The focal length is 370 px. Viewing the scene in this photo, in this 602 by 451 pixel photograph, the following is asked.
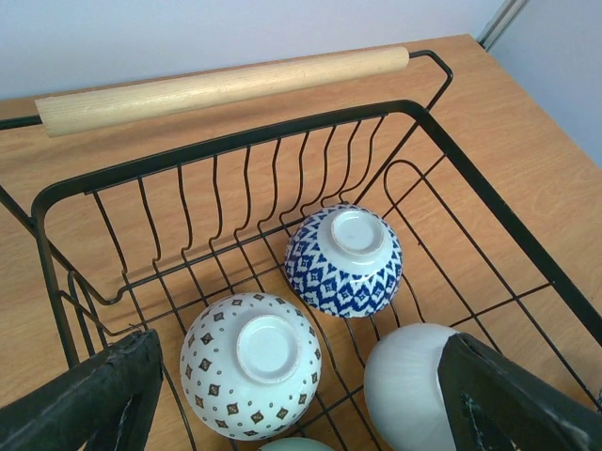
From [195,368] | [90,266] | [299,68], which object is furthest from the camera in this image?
[90,266]

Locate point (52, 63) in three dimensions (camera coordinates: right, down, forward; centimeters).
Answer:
(-26.6, -17.3, 39.5)

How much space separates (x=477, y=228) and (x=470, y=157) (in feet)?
0.425

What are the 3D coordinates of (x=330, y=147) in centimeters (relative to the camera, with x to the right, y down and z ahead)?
(4.3, -9.9, 48.9)

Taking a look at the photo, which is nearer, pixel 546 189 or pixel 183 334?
pixel 183 334

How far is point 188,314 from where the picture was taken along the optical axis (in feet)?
1.118

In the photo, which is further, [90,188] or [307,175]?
[307,175]

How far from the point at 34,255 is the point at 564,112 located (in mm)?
860

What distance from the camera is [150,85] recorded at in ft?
0.665

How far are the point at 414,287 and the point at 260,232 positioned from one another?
7.28 inches

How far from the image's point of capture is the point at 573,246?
0.517m

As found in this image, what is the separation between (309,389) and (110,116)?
22.4cm

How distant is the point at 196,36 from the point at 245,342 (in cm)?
38.0

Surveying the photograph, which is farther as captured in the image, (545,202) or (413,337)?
(545,202)

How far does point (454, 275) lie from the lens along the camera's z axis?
0.439 metres

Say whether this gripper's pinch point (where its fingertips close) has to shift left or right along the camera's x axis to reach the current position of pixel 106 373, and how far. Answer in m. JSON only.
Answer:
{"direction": "left", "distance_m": 0.037}

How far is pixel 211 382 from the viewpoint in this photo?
0.849 feet

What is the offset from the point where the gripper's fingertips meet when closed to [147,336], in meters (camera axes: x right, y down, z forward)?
(-0.037, -0.007, -0.008)

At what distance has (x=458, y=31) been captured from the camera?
0.721 m

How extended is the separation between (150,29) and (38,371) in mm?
364

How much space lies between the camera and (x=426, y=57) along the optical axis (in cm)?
65.5

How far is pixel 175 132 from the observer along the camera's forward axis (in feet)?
1.436

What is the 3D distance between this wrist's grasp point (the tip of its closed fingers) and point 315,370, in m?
0.204

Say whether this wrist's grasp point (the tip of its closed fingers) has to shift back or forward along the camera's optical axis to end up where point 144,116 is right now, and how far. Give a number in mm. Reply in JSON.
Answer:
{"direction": "forward", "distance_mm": 101}

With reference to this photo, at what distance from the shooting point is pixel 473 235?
1.570 feet

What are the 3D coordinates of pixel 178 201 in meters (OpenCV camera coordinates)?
(-0.128, -0.023, 0.394)

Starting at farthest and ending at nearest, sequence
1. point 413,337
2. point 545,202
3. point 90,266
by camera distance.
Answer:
point 545,202
point 90,266
point 413,337
